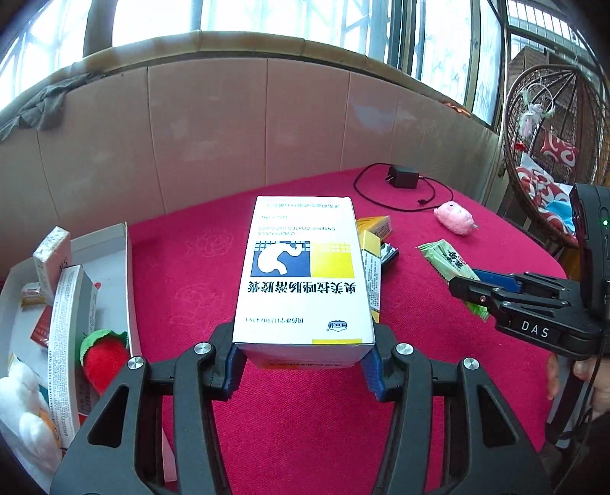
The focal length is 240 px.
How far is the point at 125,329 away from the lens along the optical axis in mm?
176

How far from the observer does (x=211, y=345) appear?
7.8 cm

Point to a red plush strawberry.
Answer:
(102, 356)

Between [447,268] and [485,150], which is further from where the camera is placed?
[485,150]

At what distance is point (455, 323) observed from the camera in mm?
216

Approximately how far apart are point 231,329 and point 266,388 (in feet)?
0.34

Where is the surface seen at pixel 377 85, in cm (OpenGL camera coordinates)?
(18.5, 40.3, -45.0)

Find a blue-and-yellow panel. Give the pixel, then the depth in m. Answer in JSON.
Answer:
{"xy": [304, 261], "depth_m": 0.095}

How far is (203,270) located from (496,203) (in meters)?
2.27

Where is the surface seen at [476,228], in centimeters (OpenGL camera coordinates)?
(32.7, 4.1, -35.1)

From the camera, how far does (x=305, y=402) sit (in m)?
0.15

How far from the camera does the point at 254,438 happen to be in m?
0.13

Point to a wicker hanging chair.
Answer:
(532,181)

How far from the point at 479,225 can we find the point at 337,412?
1.525ft

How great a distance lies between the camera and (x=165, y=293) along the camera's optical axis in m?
0.23

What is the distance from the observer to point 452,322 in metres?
0.22

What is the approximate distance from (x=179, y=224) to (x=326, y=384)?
304 millimetres

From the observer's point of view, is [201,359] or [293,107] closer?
[201,359]

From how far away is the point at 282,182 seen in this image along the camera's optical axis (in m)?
0.46

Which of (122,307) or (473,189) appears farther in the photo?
(473,189)

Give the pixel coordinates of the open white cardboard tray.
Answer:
[124,243]
